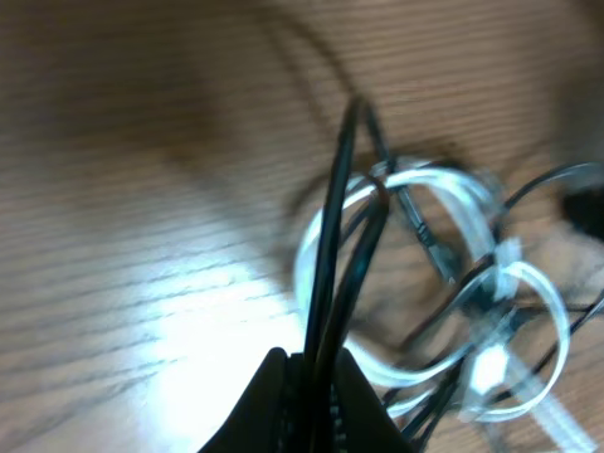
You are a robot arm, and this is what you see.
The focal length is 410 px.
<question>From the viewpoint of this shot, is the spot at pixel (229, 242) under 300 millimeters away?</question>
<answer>yes</answer>
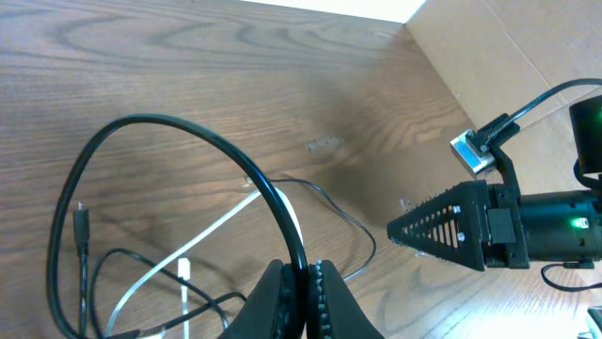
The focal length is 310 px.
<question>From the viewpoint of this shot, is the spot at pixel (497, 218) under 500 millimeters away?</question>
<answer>yes</answer>
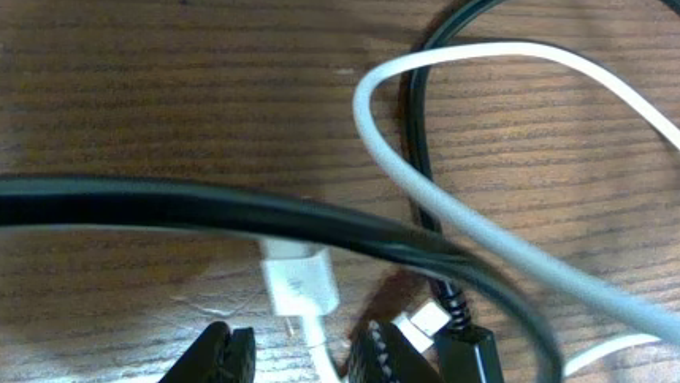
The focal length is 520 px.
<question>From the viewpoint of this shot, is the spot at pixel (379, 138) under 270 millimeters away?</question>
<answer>yes</answer>
